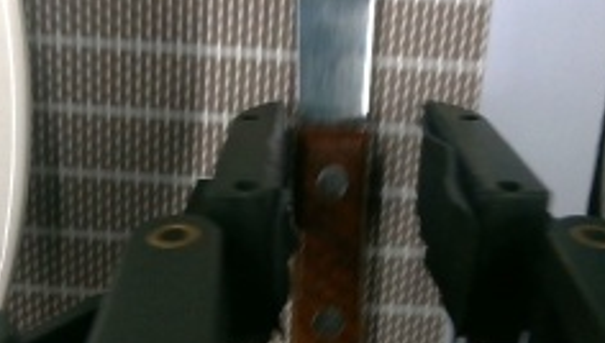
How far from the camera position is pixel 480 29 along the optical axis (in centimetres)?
12.0

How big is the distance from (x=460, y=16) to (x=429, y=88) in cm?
1.7

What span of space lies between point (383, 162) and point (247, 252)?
56 mm

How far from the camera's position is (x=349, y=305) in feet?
0.37

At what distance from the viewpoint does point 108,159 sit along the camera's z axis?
128 millimetres

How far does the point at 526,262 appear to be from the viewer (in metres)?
0.08

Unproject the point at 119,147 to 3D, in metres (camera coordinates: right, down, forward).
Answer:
(-0.042, -0.006, 0.128)

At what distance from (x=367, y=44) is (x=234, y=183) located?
4.3cm

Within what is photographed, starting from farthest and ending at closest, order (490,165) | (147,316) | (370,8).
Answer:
(370,8)
(490,165)
(147,316)

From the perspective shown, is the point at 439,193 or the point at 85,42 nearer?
the point at 439,193

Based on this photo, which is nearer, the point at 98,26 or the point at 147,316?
the point at 147,316

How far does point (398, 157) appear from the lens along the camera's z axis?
12.7cm

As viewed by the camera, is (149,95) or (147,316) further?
(149,95)

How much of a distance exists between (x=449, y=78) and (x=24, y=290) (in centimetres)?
11.3

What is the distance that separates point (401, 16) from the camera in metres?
0.12

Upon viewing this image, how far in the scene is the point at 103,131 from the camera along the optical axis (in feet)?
0.42

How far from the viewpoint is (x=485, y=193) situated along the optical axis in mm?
79

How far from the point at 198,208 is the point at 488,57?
76 millimetres

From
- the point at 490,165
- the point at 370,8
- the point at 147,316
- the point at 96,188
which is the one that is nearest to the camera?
the point at 147,316

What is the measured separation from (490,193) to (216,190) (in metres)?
0.04

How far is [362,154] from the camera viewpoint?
105mm

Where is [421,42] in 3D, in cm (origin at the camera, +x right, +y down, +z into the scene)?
(2.6, -2.8, 12.1)

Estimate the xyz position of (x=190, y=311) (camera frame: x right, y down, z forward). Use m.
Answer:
(-0.012, 0.015, 0.061)
